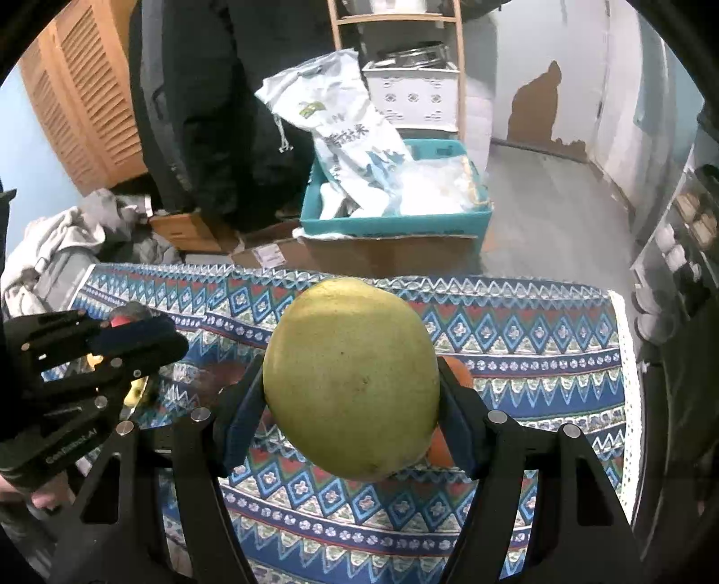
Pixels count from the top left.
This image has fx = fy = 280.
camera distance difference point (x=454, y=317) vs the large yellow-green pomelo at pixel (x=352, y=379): 22.8 cm.
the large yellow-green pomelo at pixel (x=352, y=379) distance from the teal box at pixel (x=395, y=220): 40.8 cm.
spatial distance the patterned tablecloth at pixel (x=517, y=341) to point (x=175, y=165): 76.7 cm.
